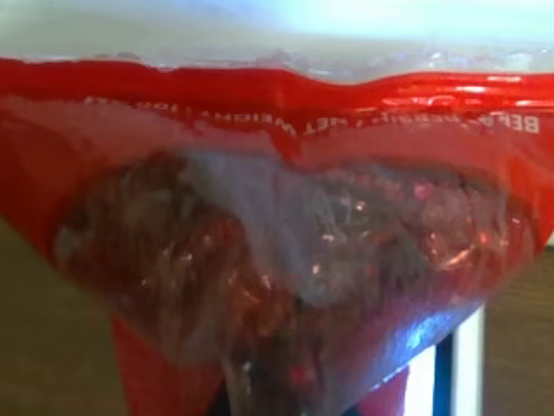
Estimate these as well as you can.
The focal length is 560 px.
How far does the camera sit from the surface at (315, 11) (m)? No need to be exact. 0.18 meters
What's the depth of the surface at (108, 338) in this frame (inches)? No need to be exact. 10 inches
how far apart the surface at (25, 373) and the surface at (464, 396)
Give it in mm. 191 millimeters
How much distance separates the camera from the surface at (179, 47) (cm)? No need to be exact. 21 centimeters
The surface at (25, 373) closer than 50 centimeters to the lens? Yes
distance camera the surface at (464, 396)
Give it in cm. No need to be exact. 16 centimeters
